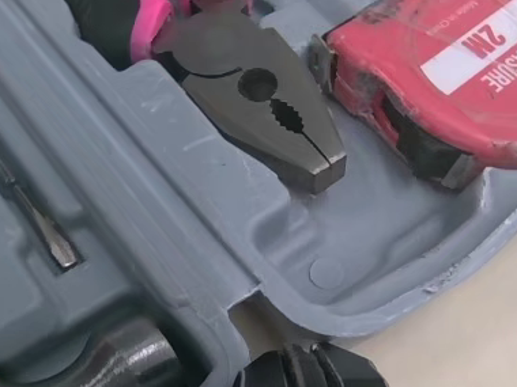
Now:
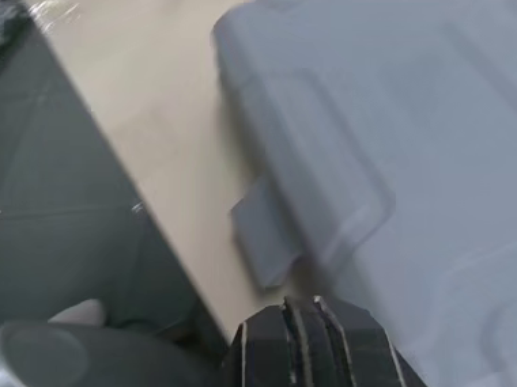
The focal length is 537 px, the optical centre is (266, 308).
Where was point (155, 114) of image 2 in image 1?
out of view
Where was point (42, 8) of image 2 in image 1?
out of view
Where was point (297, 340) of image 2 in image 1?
on the gripper
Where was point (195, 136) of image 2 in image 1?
out of view
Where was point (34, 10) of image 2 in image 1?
out of view
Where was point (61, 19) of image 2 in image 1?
out of view
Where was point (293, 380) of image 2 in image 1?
on the gripper
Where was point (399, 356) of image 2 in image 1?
on the gripper
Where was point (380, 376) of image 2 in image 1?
on the gripper
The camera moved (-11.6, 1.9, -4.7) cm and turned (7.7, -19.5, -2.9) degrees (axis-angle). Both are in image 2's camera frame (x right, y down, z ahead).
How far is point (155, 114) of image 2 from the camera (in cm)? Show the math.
Match in image 1: out of view, so can't triangulate
Depth ≈ 29.1 cm
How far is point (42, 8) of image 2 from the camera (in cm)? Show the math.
Match in image 1: out of view, so can't triangulate
Depth ≈ 39.4 cm
